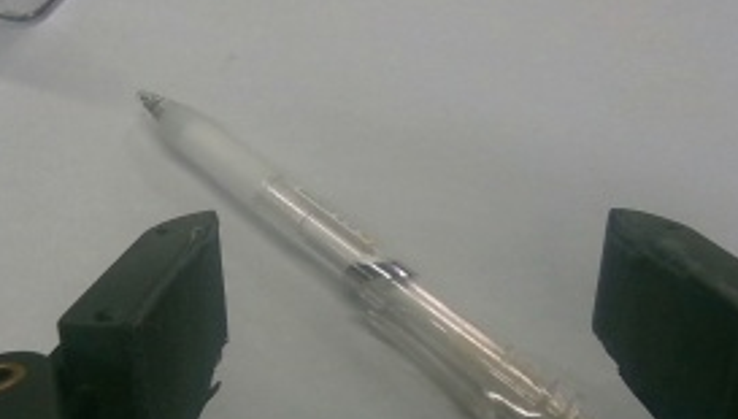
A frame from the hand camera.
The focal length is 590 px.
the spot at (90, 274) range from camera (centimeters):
14
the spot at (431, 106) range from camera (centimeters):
17
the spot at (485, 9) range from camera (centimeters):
20
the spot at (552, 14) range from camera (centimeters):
19
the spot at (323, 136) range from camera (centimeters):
17
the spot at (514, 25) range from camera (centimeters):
19
